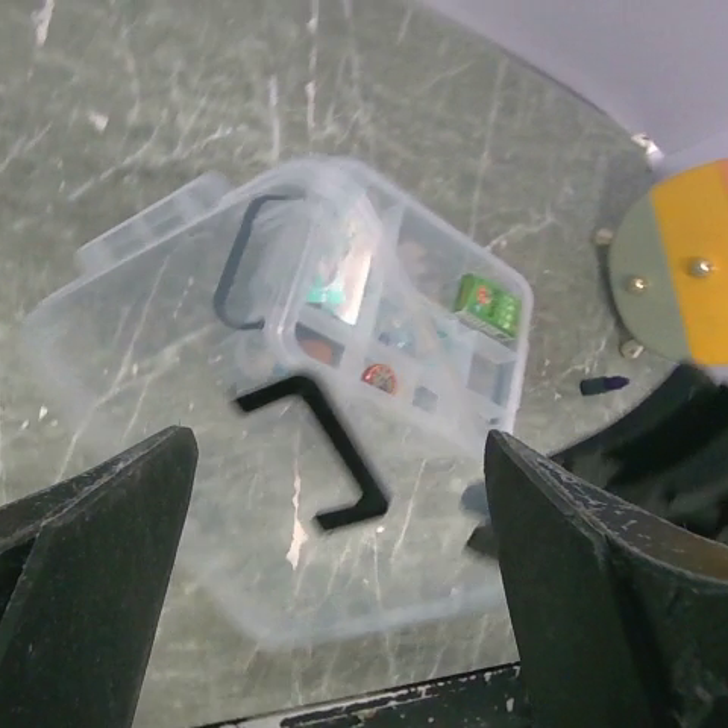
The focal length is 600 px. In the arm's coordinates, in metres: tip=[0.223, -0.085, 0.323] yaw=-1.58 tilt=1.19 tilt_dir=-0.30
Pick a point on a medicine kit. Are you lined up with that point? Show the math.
Medicine kit: at (410, 325)
Spot straight below the gripper: (99, 481)
Offset right in the picture ≈ 0.175 m
Offset up in the picture ≈ 0.112 m
Picture right, in the arm's axes = (cos(yaw), sin(yaw)) = (cos(-1.58), sin(-1.58)) = (-0.009, -1.000)
Picture up, in the arm's axes = (-sin(yaw), cos(yaw)) = (1.000, -0.009)
Move = offset right · picture right + offset up · picture up = 0.175 · (-0.009, -1.000) + 0.112 · (1.000, -0.009) = (0.110, -0.176) m
Target = tip + move = (0.223, -0.085) + (0.110, -0.176) = (0.333, -0.261) m
Distance to move = √(0.110² + (-0.176)²) = 0.208 m
Lined up (within 0.02 m)? 0.208 ≥ 0.02, so no
